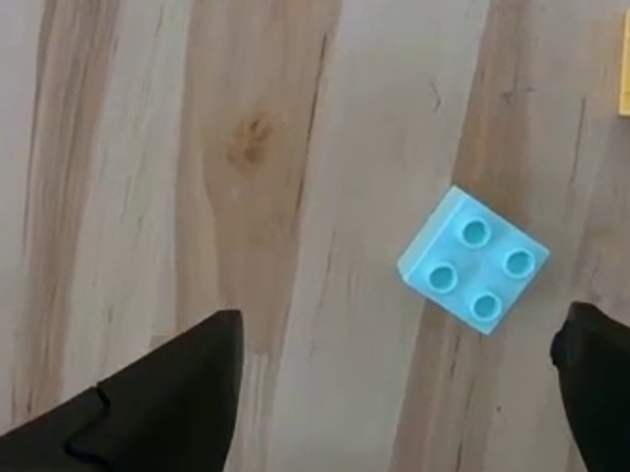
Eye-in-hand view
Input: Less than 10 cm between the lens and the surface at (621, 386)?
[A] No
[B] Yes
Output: [B]
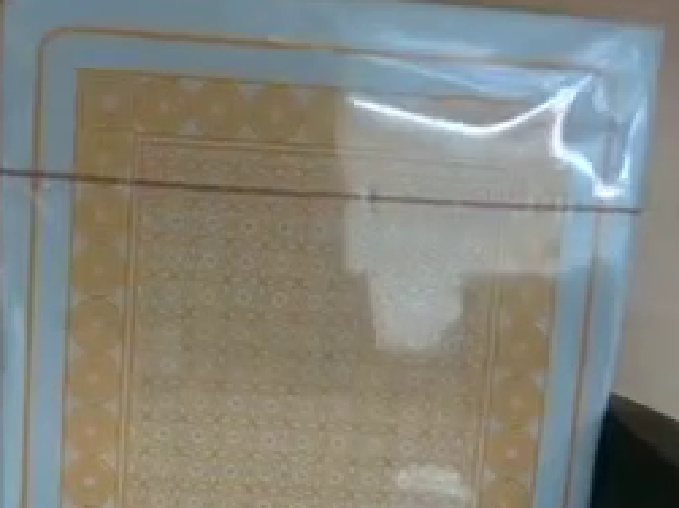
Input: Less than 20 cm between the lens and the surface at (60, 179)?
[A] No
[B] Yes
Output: [B]
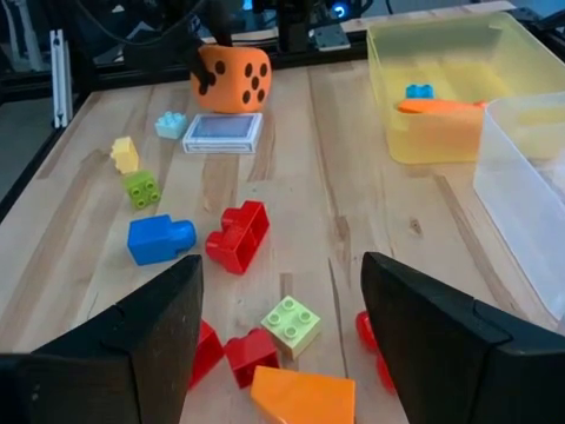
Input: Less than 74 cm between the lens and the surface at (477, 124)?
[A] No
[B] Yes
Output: [B]
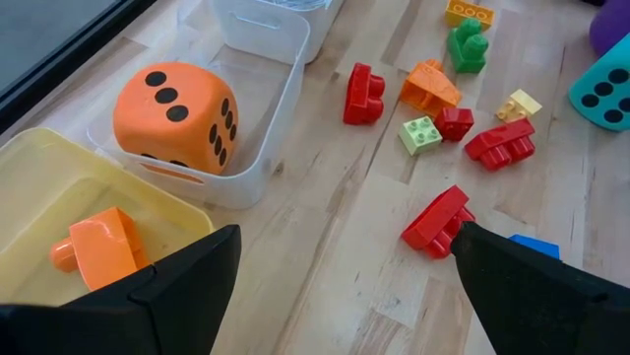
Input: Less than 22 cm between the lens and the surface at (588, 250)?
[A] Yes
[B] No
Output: [B]
